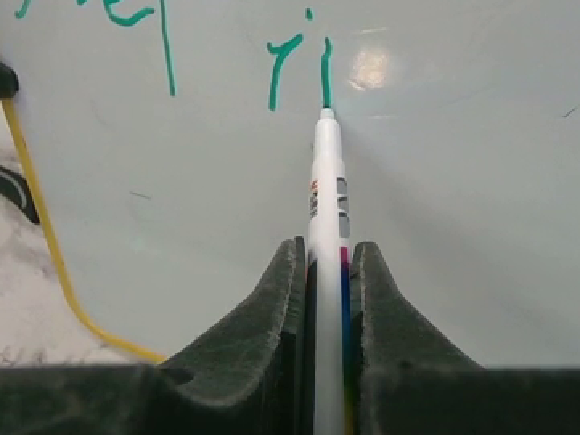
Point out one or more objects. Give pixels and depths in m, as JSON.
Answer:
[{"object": "whiteboard", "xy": [569, 108], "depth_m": 0.155}, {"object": "marker", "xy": [325, 190], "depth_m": 0.160}]

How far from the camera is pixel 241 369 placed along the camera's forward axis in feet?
0.270

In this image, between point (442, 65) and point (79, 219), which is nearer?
point (442, 65)

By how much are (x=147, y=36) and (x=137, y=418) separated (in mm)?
197

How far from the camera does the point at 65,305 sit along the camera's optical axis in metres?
0.403

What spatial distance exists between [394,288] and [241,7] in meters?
0.114

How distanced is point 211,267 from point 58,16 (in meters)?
0.115

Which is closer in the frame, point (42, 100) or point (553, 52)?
point (553, 52)

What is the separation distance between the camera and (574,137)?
0.158m

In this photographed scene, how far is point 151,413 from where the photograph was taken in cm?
4.4

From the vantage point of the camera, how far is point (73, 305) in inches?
14.07

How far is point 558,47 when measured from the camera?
0.485 feet

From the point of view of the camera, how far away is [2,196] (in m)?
0.466

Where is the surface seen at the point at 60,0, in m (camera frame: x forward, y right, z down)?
(0.233, -0.083, -0.079)

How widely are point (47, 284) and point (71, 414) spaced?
404mm

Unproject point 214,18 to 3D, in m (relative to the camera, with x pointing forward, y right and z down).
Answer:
(0.200, -0.024, -0.063)

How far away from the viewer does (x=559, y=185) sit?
16.8cm
